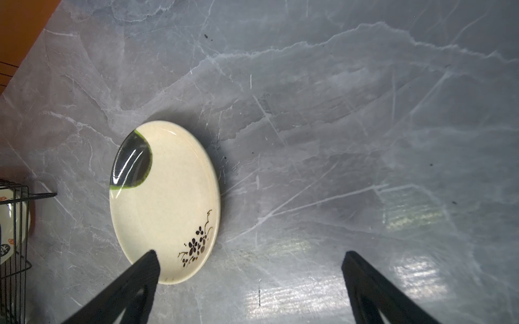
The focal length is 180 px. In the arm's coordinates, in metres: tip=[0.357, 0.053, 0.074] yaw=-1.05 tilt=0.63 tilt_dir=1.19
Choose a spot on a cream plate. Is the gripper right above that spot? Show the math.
Cream plate: at (165, 192)
Going straight down, the gripper lands at: (282, 222)
Offset right in the picture: about -0.129 m
Offset up in the picture: about 0.015 m
Picture right, in the arm's axes = (cos(yaw), sin(yaw)) = (cos(-1.05), sin(-1.05)) = (0.498, -0.867)
Picture up, in the arm's axes = (-sin(yaw), cos(yaw)) = (0.867, 0.498)
Move = offset right * picture right + offset up * picture up = -0.129 * (0.498, -0.867) + 0.015 * (0.867, 0.498) = (-0.051, 0.119) m
Target = tip + move = (0.357, 0.053) + (-0.051, 0.119) = (0.306, 0.172) m
Length of the move = sqrt((-0.051)^2 + 0.119^2) = 0.129 m
Lined up (within 0.02 m)? 0.129 >= 0.02, so no
